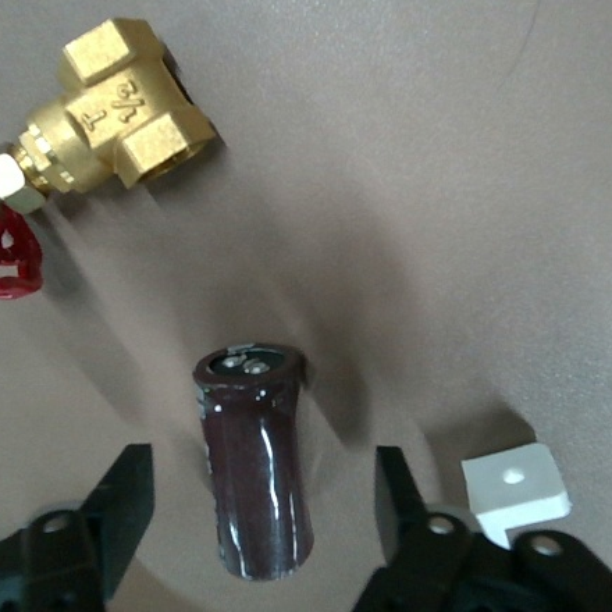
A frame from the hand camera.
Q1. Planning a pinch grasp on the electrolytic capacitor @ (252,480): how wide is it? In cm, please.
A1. 2.4 cm.

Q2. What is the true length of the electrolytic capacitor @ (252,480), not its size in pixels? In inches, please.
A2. 2.5 in.

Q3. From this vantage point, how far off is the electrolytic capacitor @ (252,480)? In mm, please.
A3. 140 mm.

